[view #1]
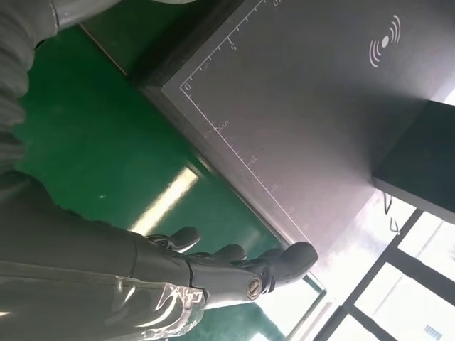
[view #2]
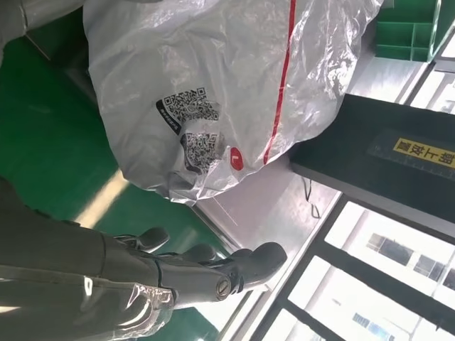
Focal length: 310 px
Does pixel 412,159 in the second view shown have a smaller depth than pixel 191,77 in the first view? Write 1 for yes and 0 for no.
0
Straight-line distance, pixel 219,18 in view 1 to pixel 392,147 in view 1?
around 25.9 cm
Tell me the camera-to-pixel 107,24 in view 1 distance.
around 16.5 cm
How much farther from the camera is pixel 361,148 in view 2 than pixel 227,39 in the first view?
18.5 cm
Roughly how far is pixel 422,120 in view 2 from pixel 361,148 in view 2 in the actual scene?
around 7.0 cm
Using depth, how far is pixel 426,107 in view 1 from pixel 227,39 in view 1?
around 28.4 cm
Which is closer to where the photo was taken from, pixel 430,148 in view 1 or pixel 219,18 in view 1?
pixel 219,18 in view 1
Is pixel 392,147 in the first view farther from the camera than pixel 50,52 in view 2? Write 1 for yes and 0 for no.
1
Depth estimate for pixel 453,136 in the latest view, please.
around 33.6 cm
